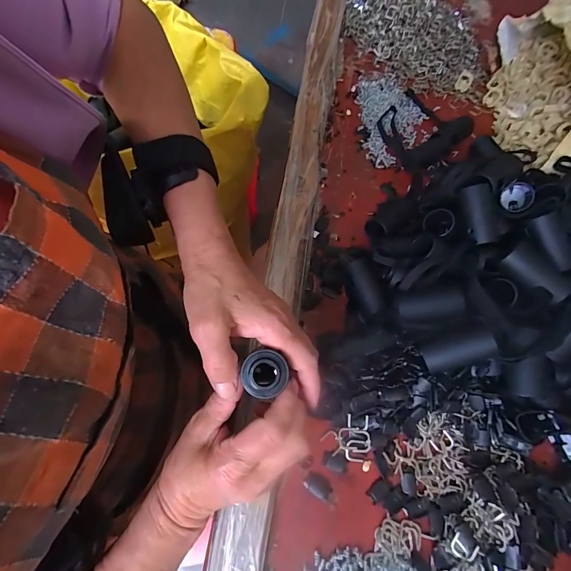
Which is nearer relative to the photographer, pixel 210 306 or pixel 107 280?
pixel 107 280

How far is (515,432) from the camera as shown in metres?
0.316

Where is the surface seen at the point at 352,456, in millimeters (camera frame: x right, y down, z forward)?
(62, 157, 309)

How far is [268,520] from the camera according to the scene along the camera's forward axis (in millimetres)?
270

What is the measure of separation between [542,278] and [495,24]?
2.120 ft

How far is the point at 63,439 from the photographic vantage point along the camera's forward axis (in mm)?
150

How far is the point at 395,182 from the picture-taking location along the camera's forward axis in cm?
45.3

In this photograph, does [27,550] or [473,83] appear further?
[473,83]

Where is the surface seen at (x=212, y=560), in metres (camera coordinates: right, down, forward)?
(-0.055, 0.208, 0.254)

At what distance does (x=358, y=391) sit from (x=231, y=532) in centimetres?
15.6

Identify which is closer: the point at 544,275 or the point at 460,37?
the point at 544,275

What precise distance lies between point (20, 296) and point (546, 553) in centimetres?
42.5

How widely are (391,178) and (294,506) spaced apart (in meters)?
0.401

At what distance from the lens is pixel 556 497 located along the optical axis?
0.302m

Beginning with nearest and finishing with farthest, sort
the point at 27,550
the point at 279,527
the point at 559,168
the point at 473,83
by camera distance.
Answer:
the point at 27,550
the point at 279,527
the point at 559,168
the point at 473,83

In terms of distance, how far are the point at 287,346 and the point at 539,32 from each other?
0.714m

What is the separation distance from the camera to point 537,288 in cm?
30.9

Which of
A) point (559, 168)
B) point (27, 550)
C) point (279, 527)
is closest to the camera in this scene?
point (27, 550)

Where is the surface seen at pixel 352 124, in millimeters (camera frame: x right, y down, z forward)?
(101, -240, 502)

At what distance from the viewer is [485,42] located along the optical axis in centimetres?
62.9

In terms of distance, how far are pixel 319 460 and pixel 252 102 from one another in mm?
443

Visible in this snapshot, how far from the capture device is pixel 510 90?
536 mm

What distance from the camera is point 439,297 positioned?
0.327 m
